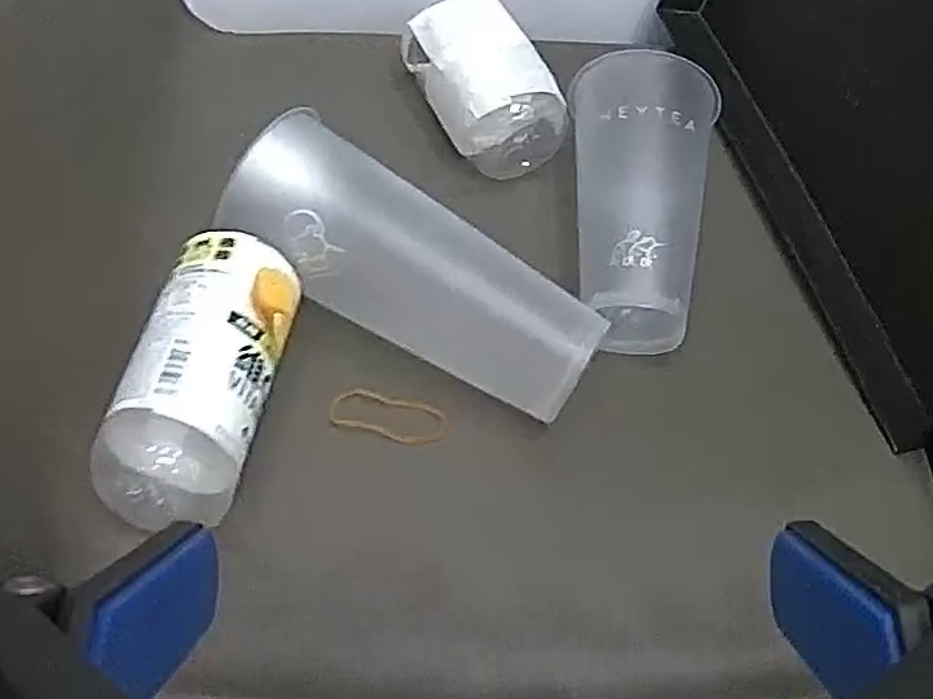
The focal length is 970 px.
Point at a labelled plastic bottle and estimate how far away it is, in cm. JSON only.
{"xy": [198, 381], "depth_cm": 37.1}
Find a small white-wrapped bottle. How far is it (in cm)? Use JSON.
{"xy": [489, 83], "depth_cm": 51.0}
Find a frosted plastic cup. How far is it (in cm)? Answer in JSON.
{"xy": [412, 277], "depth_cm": 43.9}
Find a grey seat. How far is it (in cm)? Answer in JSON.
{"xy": [509, 581], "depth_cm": 41.0}
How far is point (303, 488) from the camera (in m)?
0.415
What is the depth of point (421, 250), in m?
0.439
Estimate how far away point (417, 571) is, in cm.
40.4
